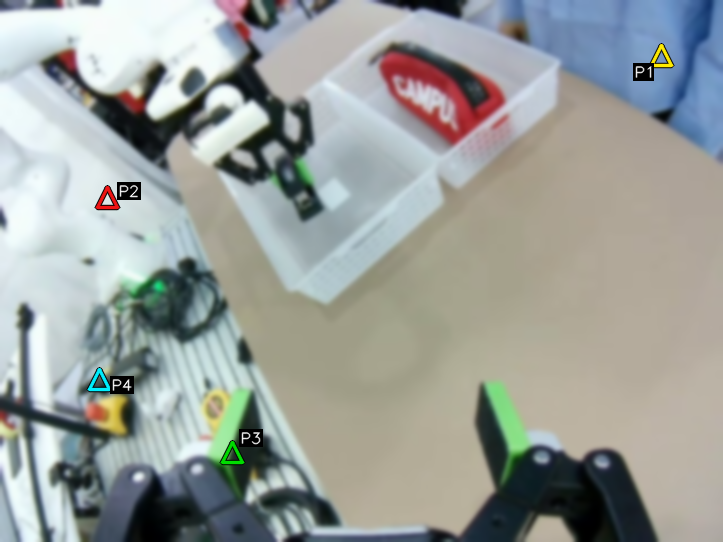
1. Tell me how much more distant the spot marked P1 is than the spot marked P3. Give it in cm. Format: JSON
{"value_cm": 25.9}
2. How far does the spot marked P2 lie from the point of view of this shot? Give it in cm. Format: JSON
{"value_cm": 174.2}
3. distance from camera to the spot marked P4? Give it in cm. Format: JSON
{"value_cm": 78.6}
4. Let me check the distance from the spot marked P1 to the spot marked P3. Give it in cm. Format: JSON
{"value_cm": 59.0}
